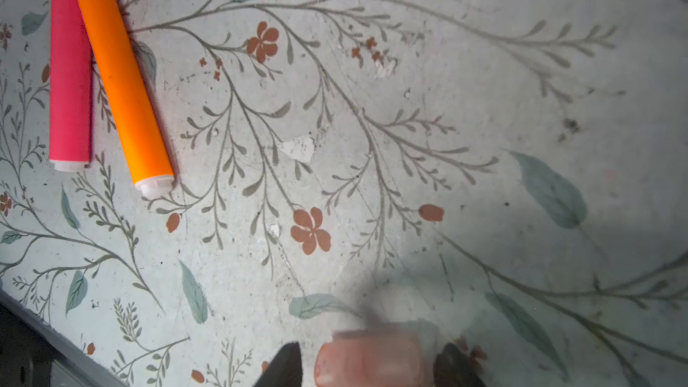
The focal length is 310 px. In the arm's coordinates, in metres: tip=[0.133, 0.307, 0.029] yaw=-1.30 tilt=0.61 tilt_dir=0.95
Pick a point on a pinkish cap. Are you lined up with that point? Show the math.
Pinkish cap: at (368, 365)
Where the gripper would land if lowered straight down: (381, 342)
Gap right in the picture ~ -0.003 m
Gap up in the picture ~ -0.006 m
Picture right, in the arm's axes = (cos(yaw), sin(yaw)) = (cos(-1.30), sin(-1.30)) = (0.267, -0.964)
Picture up, in the arm's axes = (-sin(yaw), cos(yaw)) = (0.964, 0.267)
Move = gap right * picture right + gap up * picture up = -0.003 * (0.267, -0.964) + (-0.006) * (0.964, 0.267) = (-0.007, 0.001) m
New position = tip + move = (0.133, 0.307) + (-0.007, 0.001) = (0.126, 0.308) m
Distance to move = sqrt((-0.007)**2 + 0.001**2) = 0.007 m
Lined up (within 0.02 m)? 0.007 < 0.02, so yes
